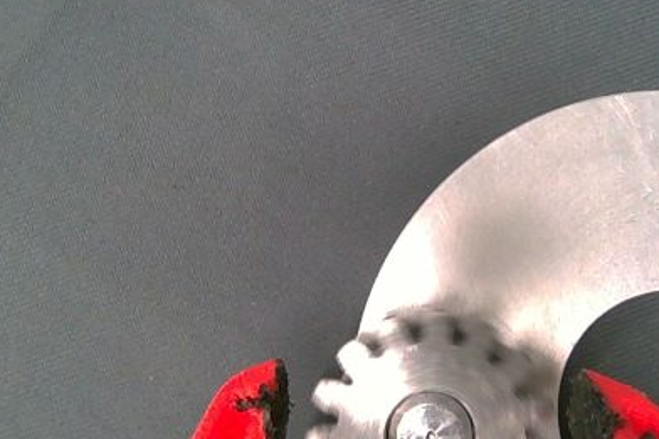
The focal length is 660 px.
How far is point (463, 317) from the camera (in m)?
0.136
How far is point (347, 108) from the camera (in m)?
0.148
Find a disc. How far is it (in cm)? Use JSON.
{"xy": [579, 226], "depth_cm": 13.7}
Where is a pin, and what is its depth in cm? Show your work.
Position in the image: (427, 433)
Edges: (385, 436), (474, 436)
Apparent size = 474 - 385 = 89 px
Actual size: about 1.5 cm
Distance = focal length * actual size / apparent size = 660 * 1.5 / 89 = 11.1 cm
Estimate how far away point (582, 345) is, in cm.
14.1
